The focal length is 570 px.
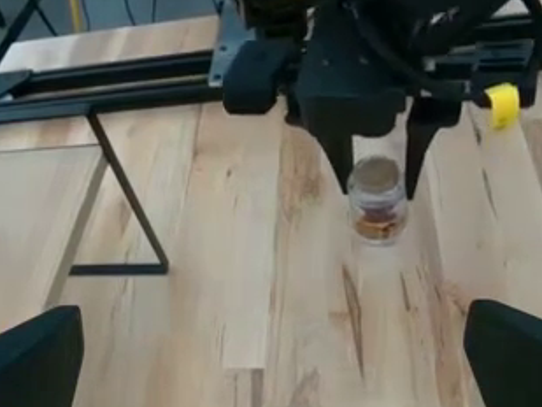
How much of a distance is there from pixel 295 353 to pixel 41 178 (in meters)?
0.219

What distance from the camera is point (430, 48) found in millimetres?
304

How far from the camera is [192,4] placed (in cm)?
233.8

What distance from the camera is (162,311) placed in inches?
18.15

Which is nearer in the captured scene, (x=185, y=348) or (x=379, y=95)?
(x=379, y=95)

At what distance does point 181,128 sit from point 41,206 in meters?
0.290

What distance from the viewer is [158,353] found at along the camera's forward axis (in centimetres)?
43.4

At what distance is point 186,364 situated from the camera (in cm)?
42.5

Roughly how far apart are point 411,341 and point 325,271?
0.089 meters

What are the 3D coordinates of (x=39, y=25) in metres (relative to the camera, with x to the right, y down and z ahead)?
(-1.009, -0.774, 2.439)

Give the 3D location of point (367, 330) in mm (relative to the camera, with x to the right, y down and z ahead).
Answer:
(71, 95, 424)

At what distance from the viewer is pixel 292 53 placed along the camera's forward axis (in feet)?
1.276

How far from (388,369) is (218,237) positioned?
189 millimetres

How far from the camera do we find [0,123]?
2.170 ft

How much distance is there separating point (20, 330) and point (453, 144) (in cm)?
50.7

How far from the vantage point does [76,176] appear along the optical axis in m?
0.365

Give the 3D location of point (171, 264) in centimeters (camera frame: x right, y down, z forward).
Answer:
(-8.9, 5.4, 49.5)

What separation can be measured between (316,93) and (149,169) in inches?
12.77

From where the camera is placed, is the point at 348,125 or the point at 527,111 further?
the point at 527,111

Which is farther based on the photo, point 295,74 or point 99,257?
point 99,257

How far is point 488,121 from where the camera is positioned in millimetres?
560

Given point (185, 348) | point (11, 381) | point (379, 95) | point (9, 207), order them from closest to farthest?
point (11, 381), point (379, 95), point (9, 207), point (185, 348)

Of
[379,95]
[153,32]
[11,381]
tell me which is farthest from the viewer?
[153,32]
